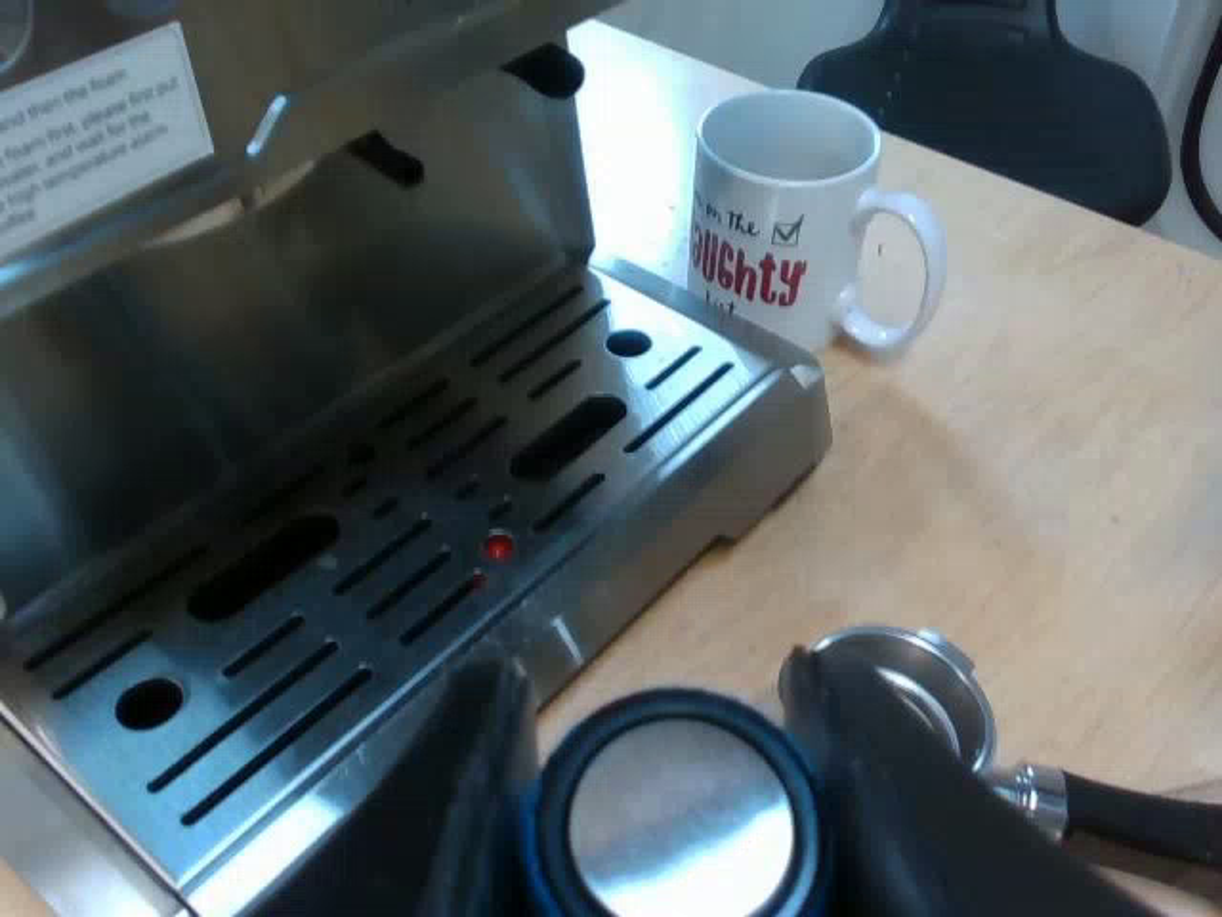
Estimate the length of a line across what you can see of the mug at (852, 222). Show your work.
Actual size: about 10.7 cm
Endpoints: (694, 214), (942, 227)
Apparent size = sqrt((942 - 694)^2 + (227 - 214)^2) = 248 px
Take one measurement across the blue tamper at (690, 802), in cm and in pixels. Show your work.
Actual size: about 2.4 cm
Endpoints: (522, 802), (816, 802)
Apparent size = 816 - 522 = 294 px
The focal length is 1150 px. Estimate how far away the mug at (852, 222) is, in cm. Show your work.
Depth = focal length * actual size / apparent size = 1150 * 10.7 / 248 = 49.6 cm
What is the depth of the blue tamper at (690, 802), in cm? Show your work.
Depth = focal length * actual size / apparent size = 1150 * 2.4 / 294 = 9.4 cm
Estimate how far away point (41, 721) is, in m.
0.339
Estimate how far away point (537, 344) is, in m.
0.464
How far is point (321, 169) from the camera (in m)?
0.381
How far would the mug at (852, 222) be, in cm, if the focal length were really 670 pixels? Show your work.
Depth = focal length * actual size / apparent size = 670 * 10.7 / 248 = 28.9 cm
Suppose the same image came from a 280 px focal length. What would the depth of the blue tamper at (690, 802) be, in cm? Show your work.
Depth = focal length * actual size / apparent size = 280 * 2.4 / 294 = 2.3 cm
